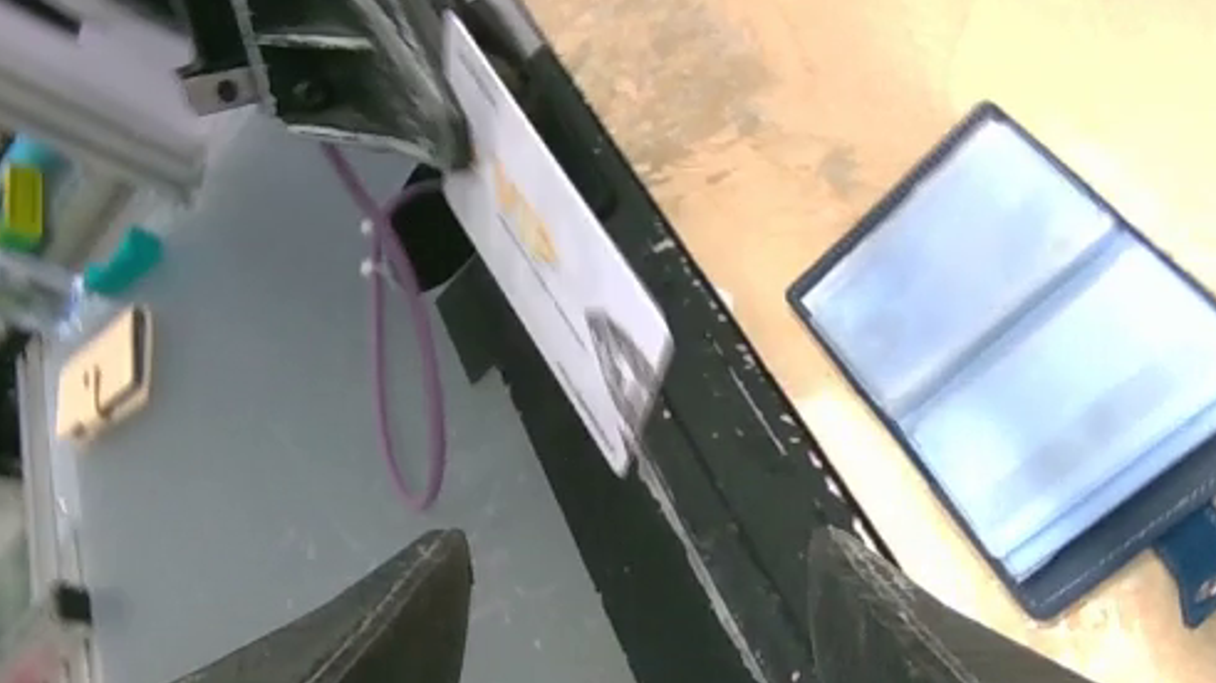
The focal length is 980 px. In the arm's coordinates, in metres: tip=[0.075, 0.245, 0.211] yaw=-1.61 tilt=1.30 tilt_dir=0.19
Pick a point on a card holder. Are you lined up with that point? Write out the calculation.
Card holder: at (1073, 394)
Spot straight below the gripper: (1050, 666)
Gap right in the picture ≈ 0.022 m
Gap up in the picture ≈ 0.080 m
Picture right, in the arm's axes = (cos(yaw), sin(yaw)) = (cos(-1.61), sin(-1.61)) = (-0.039, -0.999)
Picture up, in the arm's axes = (-sin(yaw), cos(yaw)) = (0.999, -0.039)
Move = gap right × picture right + gap up × picture up = 0.022 × (-0.039, -0.999) + 0.080 × (0.999, -0.039) = (0.079, -0.025) m
Goal = tip + move = (0.075, 0.245) + (0.079, -0.025) = (0.154, 0.220) m
Distance to move = √(0.079² + (-0.025)²) = 0.083 m
Lined up (within 0.02 m)? 0.083 ≥ 0.02, so no
